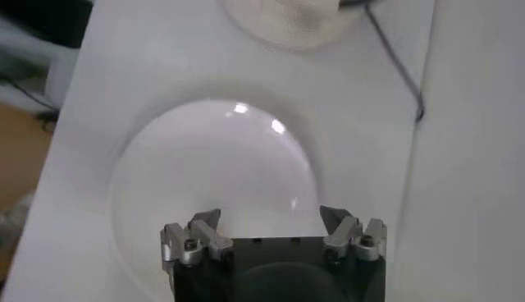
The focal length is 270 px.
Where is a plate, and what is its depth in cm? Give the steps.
Position in the image: (204, 173)
Opposite edges: (115, 226), (301, 150)
Apparent span = √((301 − 115)² + (226 − 150)²) = 201 px
Physical span ≈ 30.4 cm
Depth = focal length × physical span / apparent span = 270 × 30.4 / 201 = 40.8 cm
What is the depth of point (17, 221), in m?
0.940
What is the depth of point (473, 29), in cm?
56.6
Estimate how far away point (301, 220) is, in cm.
44.9
